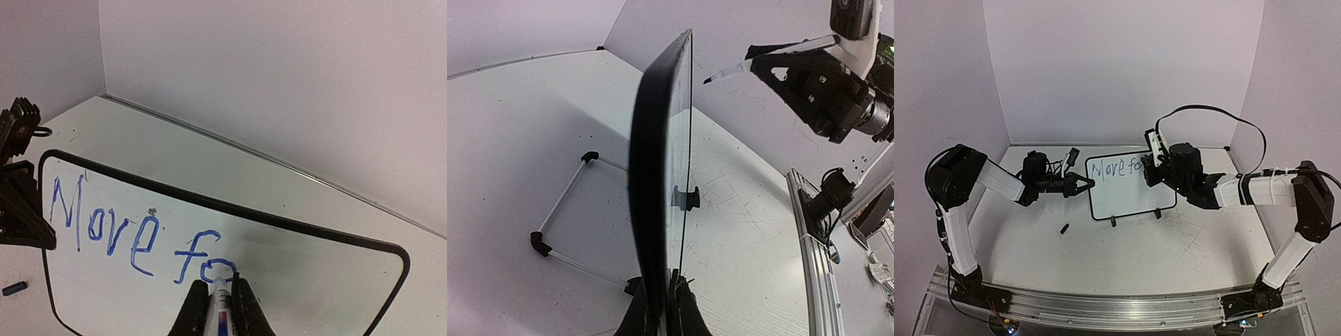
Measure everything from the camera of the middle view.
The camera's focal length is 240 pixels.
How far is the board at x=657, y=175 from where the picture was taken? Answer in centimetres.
Around 4.4cm.

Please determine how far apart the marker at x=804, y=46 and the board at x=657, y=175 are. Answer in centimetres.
Around 20.1cm.

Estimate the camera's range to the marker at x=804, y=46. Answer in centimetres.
Around 16.5cm.

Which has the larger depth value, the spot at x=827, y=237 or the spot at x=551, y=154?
The spot at x=827, y=237.

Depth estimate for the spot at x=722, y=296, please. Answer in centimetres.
Around 25.7cm.

